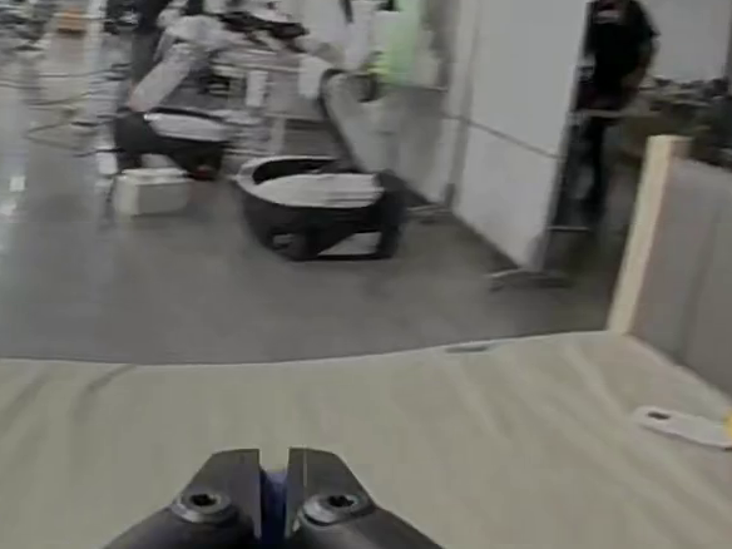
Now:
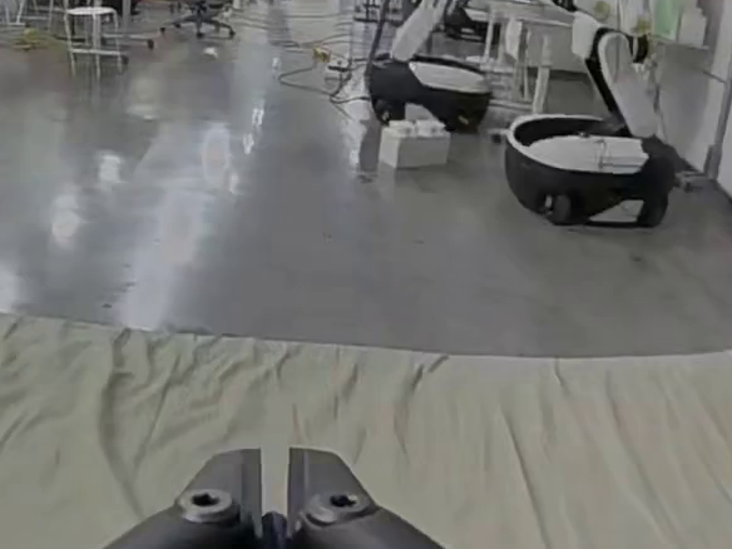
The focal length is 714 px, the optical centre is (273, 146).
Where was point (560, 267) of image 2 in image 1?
[296, 301]
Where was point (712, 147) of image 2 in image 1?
[449, 182]
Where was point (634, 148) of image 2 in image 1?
[366, 183]
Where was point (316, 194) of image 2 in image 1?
[64, 246]
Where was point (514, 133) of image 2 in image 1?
[249, 176]
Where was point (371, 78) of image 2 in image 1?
[117, 131]
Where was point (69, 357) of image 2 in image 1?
out of view
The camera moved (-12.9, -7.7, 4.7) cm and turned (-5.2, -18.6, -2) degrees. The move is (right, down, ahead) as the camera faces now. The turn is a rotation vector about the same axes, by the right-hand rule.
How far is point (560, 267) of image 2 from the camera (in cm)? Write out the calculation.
In image 1: (296, 301)
Lens distortion: too large to triangulate
Depth by eye ≈ 241.0 cm
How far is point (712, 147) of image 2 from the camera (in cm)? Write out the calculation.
In image 1: (449, 182)
Lens distortion: too large to triangulate
Depth by eye ≈ 329.0 cm
